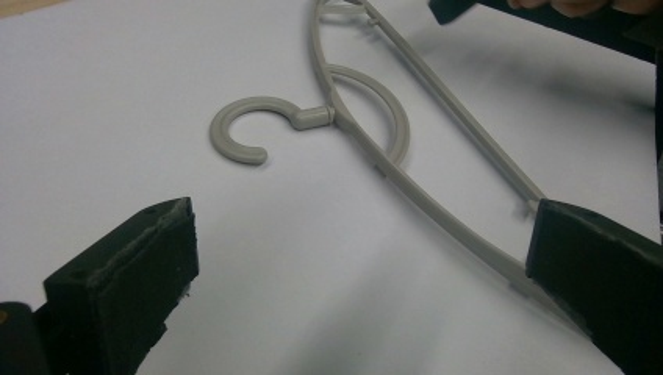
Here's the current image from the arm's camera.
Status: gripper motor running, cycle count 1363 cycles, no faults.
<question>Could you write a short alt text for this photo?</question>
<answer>A gray plastic clothes hanger lies on a white surface between two dark gripper jaws.</answer>
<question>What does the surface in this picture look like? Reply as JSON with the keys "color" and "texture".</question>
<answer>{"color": "white", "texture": "smooth"}</answer>
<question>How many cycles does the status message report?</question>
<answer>1363 cycles</answer>
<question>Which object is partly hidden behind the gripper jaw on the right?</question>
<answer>The clothes hanger</answer>
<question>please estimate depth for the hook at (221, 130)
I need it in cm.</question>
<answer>23.7 cm</answer>
